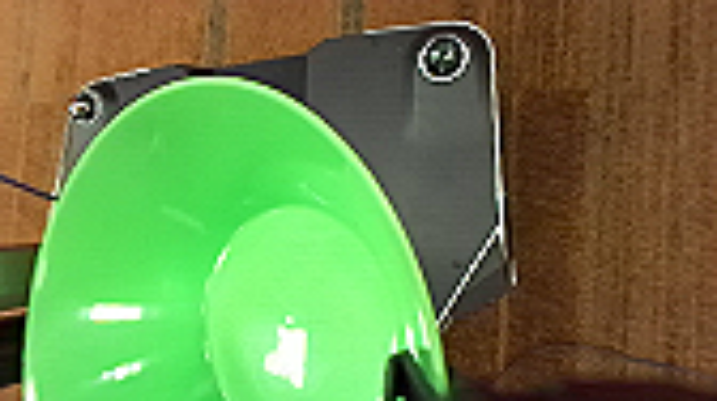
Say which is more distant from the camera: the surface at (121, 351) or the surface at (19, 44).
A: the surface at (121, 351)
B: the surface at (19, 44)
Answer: B
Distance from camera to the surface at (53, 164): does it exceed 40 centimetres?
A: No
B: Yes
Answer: B
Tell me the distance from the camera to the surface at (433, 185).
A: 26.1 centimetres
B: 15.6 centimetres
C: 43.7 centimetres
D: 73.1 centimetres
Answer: C
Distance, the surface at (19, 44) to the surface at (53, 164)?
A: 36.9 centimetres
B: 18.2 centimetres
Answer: A
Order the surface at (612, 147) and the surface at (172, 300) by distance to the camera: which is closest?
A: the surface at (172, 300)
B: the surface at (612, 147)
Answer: A
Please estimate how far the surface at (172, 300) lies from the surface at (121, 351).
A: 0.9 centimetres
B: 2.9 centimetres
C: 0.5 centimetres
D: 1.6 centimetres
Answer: B
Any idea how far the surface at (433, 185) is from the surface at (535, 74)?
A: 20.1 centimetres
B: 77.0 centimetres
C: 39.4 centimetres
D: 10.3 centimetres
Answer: C
